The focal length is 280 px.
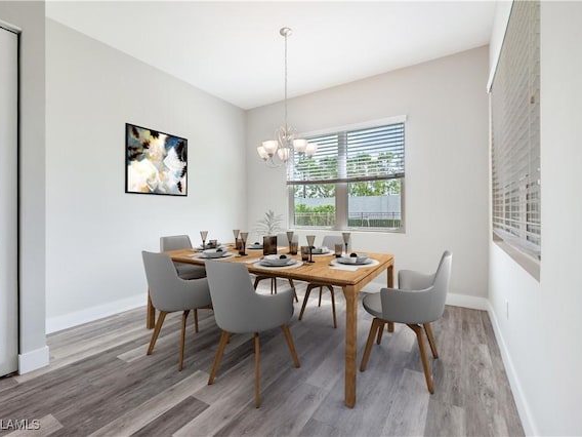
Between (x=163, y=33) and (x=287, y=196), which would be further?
(x=287, y=196)

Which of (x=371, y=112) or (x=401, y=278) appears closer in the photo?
(x=401, y=278)

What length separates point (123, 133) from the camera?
3231 millimetres

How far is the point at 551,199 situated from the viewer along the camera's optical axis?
1069 mm

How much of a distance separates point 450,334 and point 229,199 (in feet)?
11.7

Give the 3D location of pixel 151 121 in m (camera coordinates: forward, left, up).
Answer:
(3.50, 1.75, 1.22)

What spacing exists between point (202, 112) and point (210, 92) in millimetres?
357

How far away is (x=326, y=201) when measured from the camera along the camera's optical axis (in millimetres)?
4269

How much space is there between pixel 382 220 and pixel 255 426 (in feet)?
9.65

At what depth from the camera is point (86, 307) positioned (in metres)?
2.92

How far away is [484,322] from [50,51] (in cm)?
492

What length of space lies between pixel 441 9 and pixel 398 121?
123 cm

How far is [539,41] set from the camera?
124 cm

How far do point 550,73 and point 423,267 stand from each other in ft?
8.82

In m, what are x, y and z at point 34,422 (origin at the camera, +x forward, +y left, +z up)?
(1.50, 1.37, -1.08)

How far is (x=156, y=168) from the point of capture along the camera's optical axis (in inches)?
140

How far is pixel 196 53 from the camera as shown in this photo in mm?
3236

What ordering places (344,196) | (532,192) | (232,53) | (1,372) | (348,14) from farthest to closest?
1. (344,196)
2. (232,53)
3. (348,14)
4. (1,372)
5. (532,192)

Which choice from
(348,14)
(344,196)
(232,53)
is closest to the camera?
(348,14)

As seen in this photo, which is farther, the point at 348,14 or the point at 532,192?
the point at 348,14

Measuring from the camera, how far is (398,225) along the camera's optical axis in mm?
3648

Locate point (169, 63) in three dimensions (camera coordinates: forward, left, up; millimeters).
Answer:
(3443, 1494, 1918)

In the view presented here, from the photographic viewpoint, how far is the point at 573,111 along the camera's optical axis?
863 millimetres
